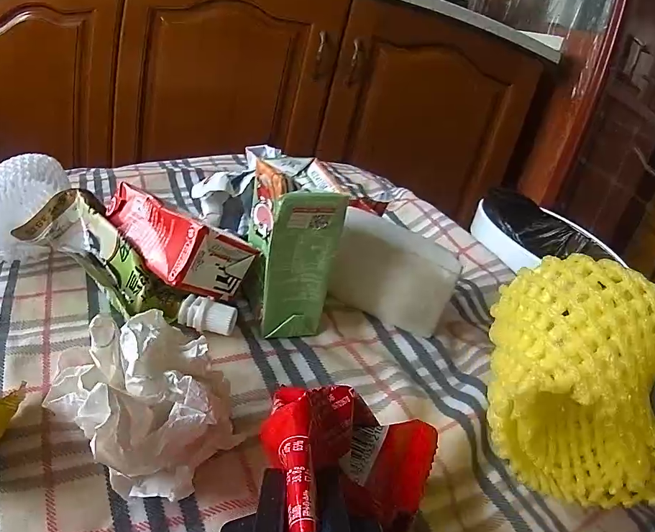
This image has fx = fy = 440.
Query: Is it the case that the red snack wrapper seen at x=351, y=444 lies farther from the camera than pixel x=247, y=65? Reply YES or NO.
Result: NO
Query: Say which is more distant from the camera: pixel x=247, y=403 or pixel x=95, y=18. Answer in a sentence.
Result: Ranking pixel x=247, y=403 and pixel x=95, y=18 by depth, the farther comes out as pixel x=95, y=18.
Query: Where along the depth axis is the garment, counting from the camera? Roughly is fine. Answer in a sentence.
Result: I don't see the garment anywhere in the frame.
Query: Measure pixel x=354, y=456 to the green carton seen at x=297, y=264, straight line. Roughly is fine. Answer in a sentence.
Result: A string stretched from pixel x=354, y=456 to the green carton seen at x=297, y=264 would measure 12 centimetres.
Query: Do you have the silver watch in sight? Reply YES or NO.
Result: NO
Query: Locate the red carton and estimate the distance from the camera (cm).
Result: x=178, y=246, 22 centimetres
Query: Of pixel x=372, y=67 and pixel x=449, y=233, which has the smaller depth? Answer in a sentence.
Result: In this photo, of pixel x=372, y=67 and pixel x=449, y=233, the one closer to the camera is pixel x=449, y=233.
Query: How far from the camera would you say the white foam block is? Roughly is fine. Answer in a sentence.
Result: The distance from the camera to the white foam block is 27 centimetres.
